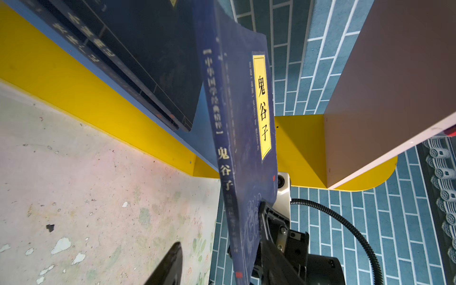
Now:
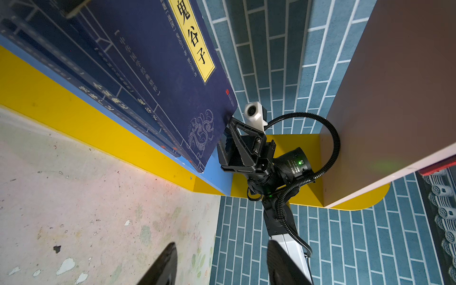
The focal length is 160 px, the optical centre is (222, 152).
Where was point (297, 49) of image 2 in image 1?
[303, 20]
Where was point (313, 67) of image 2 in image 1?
[319, 41]
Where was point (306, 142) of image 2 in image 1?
[309, 122]
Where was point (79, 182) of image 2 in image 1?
[71, 159]
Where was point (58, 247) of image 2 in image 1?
[52, 226]
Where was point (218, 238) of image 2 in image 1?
[218, 224]
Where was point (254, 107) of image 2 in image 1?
moved
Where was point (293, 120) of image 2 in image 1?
[296, 102]
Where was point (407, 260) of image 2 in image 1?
[407, 242]
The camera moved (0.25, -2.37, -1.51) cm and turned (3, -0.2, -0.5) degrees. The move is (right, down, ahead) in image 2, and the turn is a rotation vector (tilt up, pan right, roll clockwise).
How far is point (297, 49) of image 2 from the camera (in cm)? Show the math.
Same point in image 1: (303, 20)
Lens distortion: small, but non-square pixels can throw off triangulation
Depth by eye ≈ 39.1 cm
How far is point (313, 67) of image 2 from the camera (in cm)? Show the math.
Same point in image 1: (319, 41)
Lens distortion: small, but non-square pixels can throw off triangulation
Depth by eye ≈ 42.5 cm
